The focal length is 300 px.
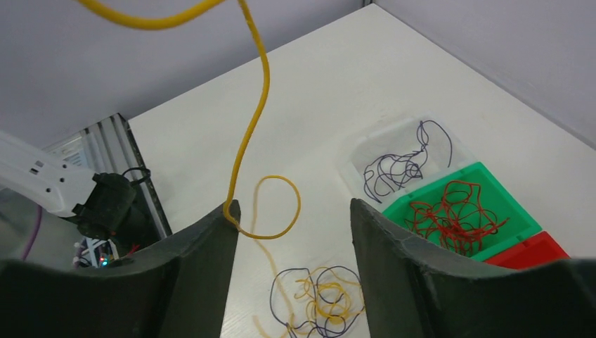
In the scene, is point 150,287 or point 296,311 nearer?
point 150,287

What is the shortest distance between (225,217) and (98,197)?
0.38 m

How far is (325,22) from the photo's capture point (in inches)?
33.38

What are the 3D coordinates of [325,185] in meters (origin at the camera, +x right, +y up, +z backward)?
(0.051, -0.028, -0.548)

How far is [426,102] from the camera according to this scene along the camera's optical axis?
2.056ft

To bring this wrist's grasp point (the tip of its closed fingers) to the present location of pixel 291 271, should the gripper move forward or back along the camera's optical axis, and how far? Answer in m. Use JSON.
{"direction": "forward", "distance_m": 0.325}

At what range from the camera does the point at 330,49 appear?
2.437 feet

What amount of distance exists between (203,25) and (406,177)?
0.54 metres

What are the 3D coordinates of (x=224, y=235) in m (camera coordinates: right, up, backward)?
(-0.028, -0.025, -0.117)

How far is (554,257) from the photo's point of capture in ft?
1.25

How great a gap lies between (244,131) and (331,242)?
29.3cm

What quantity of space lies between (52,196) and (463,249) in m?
0.56

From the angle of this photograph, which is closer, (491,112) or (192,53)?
(491,112)

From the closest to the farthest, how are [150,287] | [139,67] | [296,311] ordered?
[150,287], [296,311], [139,67]

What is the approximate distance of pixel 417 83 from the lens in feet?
2.15

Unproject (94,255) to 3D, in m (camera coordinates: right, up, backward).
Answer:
(-0.349, -0.148, -0.520)

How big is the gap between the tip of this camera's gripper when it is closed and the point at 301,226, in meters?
0.37

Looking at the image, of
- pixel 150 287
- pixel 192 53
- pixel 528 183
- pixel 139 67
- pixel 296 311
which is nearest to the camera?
pixel 150 287

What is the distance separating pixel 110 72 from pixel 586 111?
918 mm

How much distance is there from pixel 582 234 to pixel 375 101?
0.40 m

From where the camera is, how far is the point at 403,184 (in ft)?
1.73

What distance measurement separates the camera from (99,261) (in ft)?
1.68

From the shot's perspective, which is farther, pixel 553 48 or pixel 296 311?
pixel 553 48

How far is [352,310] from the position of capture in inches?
17.19

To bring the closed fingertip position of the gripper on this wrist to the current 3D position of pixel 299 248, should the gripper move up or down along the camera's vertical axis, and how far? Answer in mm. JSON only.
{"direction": "down", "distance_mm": 111}

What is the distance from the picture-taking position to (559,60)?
1.744 feet

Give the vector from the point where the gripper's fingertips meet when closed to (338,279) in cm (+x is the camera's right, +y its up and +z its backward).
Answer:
(6.5, -15.0, -31.1)
